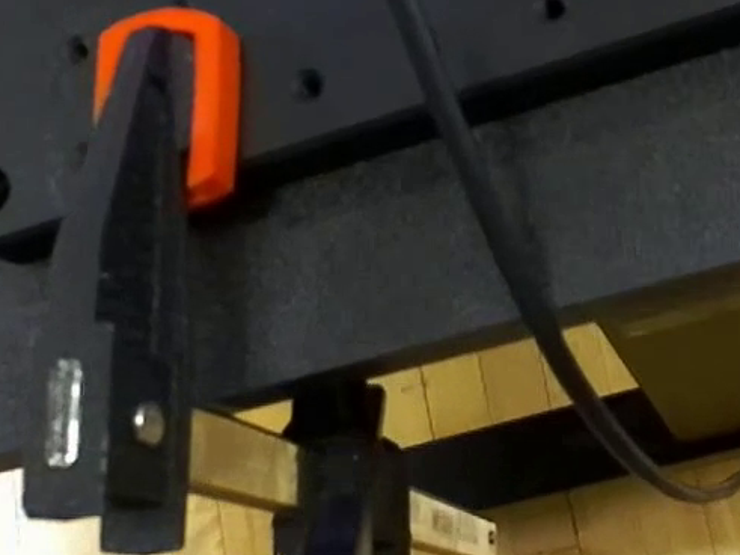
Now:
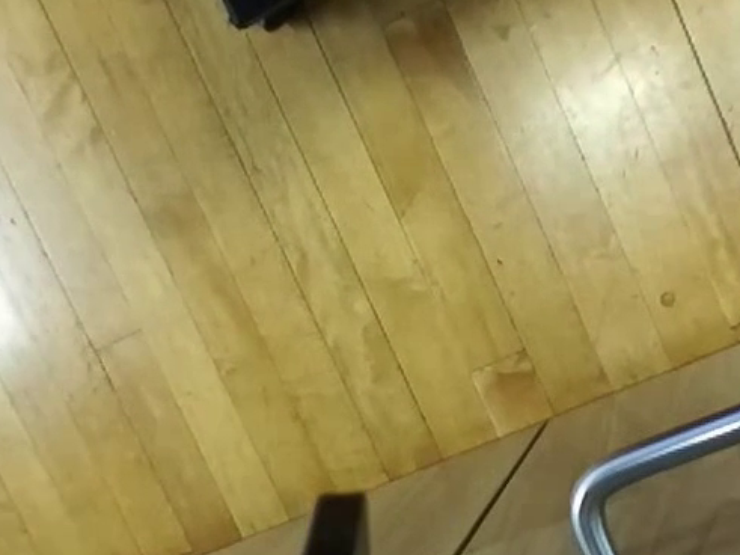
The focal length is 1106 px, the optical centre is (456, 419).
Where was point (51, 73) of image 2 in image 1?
hidden
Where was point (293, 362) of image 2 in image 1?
out of view
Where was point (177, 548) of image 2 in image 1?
out of view
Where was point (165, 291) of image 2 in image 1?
out of view
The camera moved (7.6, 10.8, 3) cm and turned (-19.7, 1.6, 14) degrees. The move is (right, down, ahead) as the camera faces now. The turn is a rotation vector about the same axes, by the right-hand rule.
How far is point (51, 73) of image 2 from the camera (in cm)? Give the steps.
In image 1: hidden, so can't triangulate
Depth by eye: about 101.7 cm
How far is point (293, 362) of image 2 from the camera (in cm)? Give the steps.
In image 1: out of view, so can't triangulate
Depth by eye: about 101.5 cm
